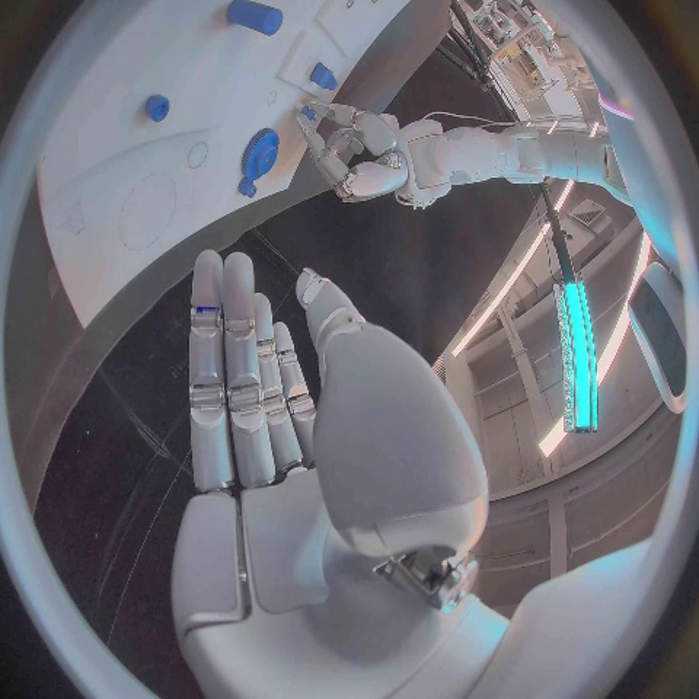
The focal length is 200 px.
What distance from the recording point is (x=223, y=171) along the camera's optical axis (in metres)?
0.17

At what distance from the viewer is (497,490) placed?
69.25 inches

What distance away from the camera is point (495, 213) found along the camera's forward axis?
0.94m

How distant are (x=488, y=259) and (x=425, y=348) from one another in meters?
0.68

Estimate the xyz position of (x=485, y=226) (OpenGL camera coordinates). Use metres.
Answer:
(0.911, 0.629, -0.976)

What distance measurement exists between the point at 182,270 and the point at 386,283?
103.6 cm

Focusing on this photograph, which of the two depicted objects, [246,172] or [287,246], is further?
[287,246]

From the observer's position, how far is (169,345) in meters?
0.54

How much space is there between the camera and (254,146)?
0.17 meters

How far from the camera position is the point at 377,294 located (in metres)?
1.13

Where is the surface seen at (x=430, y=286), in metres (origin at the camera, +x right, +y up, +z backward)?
(0.539, 0.312, -1.131)

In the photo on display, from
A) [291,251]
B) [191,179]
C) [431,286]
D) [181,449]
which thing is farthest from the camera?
[431,286]

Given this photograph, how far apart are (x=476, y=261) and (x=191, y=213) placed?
1430 mm

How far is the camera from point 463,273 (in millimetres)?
1105

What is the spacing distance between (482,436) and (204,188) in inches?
119.46

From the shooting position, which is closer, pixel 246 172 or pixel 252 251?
pixel 246 172

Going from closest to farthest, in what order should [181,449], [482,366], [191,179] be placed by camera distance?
[191,179]
[181,449]
[482,366]

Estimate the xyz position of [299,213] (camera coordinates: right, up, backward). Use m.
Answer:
(-0.218, 0.536, -0.872)

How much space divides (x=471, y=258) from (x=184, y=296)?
1.56 m

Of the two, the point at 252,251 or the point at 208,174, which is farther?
the point at 252,251

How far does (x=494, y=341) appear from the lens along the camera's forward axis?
2.60 meters

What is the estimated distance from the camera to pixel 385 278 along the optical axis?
1095 millimetres

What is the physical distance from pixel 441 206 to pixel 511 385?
7.789 feet
